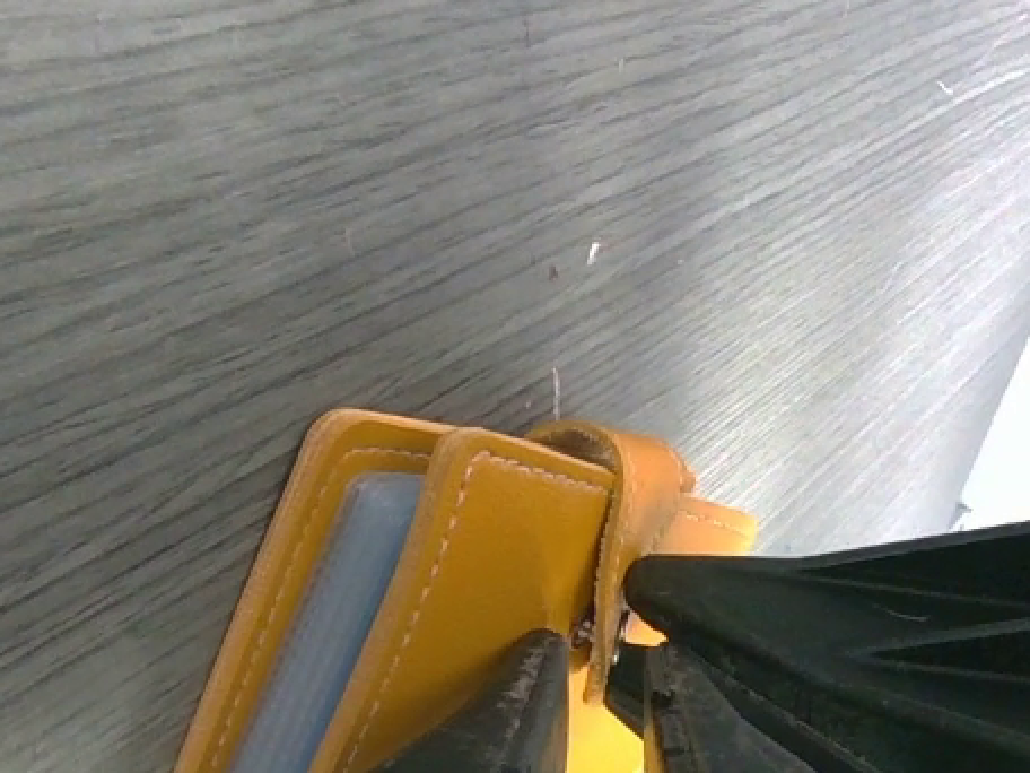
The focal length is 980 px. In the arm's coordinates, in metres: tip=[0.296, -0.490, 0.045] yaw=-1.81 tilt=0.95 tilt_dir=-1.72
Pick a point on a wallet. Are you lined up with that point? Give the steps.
Wallet: pixel (457, 534)
Where the gripper would land if lowered straight down: (475, 575)
Error right in the picture ≈ -0.021 m
Error up in the picture ≈ 0.040 m
Picture right, in the arm's axes = (cos(yaw), sin(yaw)) = (cos(-1.81), sin(-1.81)) = (-0.237, -0.972)
Picture up, in the arm's axes = (-sin(yaw), cos(yaw)) = (0.972, -0.237)
Move = error right × picture right + error up × picture up = -0.021 × (-0.237, -0.972) + 0.040 × (0.972, -0.237) = (0.044, 0.011) m
Target = tip + move = (0.296, -0.490) + (0.044, 0.011) = (0.340, -0.479) m
Distance to move = √(0.044² + 0.011²) = 0.045 m
Lined up (within 0.02 m)? 0.045 ≥ 0.02, so no
